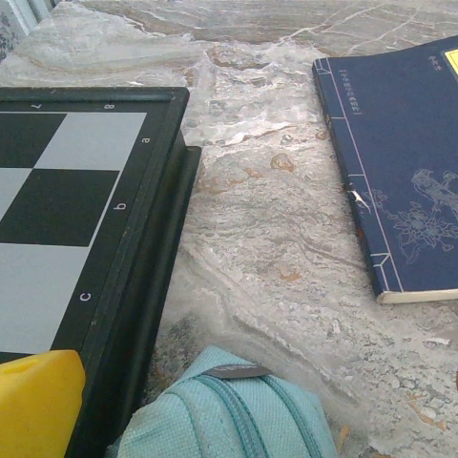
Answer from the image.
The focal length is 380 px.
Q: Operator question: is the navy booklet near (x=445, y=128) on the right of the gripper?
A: yes
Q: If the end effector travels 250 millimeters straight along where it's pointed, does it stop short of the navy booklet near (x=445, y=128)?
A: no
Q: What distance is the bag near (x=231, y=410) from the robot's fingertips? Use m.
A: around 0.016 meters
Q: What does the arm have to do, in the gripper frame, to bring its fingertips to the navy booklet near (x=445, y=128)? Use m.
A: right: 0.101 meters, then up: 0.032 meters, then forward: 0.149 meters
